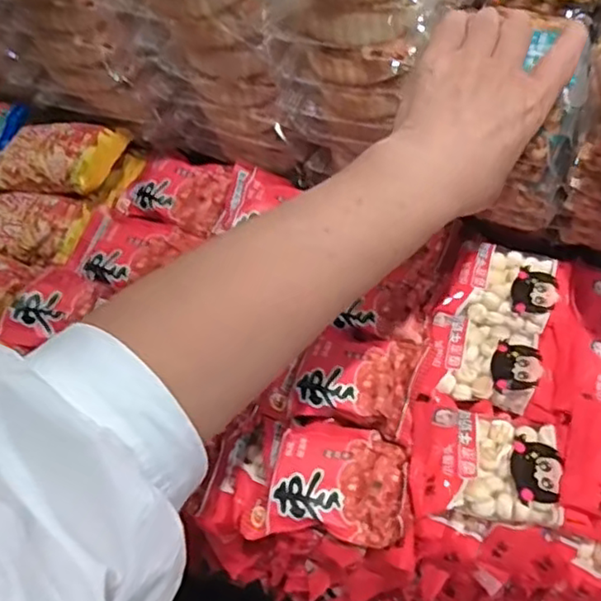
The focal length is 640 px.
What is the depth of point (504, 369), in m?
0.433
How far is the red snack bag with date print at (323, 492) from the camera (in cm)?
38.3
